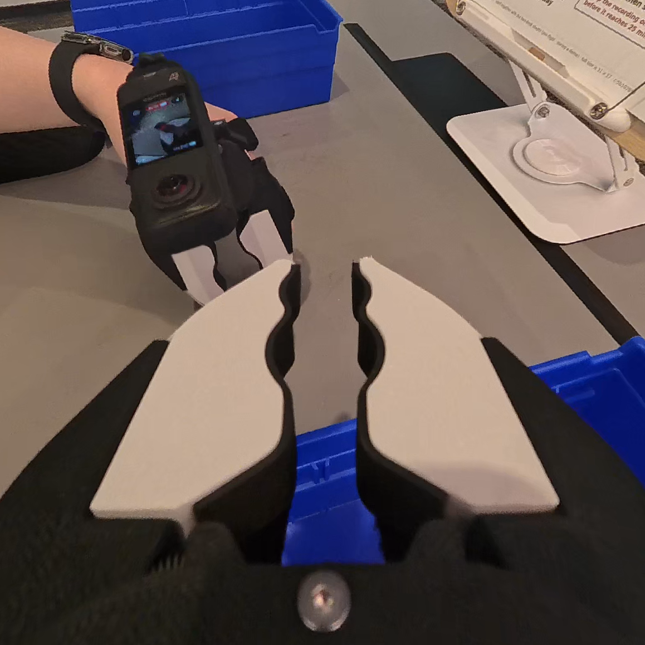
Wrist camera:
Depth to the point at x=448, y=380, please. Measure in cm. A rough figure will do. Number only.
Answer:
9
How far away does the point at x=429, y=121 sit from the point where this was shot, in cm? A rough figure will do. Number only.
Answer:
54
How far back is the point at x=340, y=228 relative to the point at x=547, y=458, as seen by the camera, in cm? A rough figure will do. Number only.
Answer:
37
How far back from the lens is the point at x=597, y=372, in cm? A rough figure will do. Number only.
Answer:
26
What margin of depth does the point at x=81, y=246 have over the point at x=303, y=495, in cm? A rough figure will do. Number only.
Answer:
16
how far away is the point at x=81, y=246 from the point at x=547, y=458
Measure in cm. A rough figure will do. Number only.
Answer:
45
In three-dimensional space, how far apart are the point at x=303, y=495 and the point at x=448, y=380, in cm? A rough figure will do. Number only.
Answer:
20
